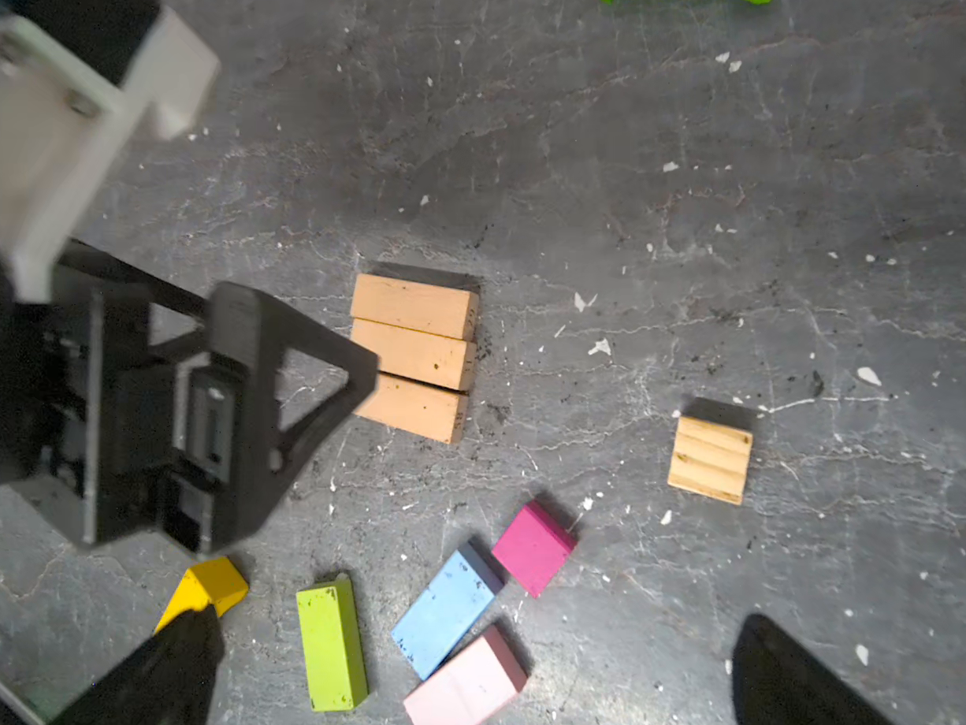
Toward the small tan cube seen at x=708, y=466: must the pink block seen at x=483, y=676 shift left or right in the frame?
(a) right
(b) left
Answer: (a) right
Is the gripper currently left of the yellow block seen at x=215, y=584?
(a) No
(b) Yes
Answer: (a) No
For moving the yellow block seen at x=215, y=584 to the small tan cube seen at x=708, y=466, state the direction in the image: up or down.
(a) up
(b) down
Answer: (a) up
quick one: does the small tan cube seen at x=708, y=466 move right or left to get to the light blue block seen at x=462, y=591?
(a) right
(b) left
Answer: (b) left
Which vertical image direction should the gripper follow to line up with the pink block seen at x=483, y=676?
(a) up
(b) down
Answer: (b) down
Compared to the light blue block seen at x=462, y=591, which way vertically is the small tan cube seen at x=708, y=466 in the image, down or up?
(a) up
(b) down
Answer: (a) up
